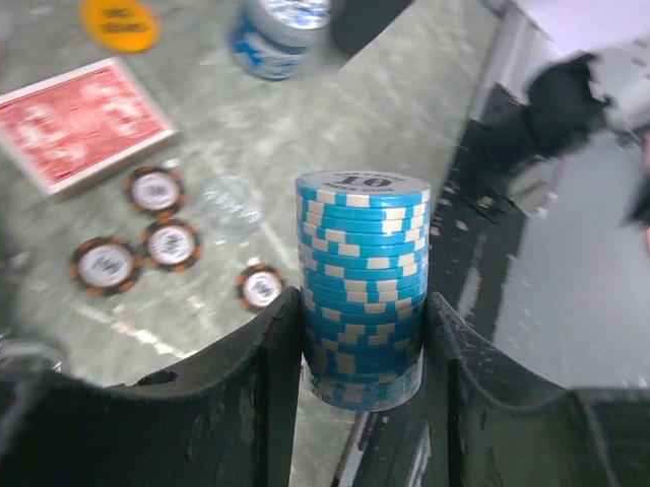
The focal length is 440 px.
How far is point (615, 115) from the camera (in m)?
0.408
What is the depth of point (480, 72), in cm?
58.1
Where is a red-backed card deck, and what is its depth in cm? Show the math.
Location: (77, 122)
Edges: (10, 156), (140, 85)
Size in pixels = √((140 − 10)² + (156 − 85)²) = 148 px
Physical size ≈ 9.2 cm
Depth = focal length × physical size ÷ size in pixels = 440 × 9.2 ÷ 148 = 27.4 cm
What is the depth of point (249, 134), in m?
0.367
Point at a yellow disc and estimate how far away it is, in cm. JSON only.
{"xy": [119, 20], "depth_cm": 32.6}
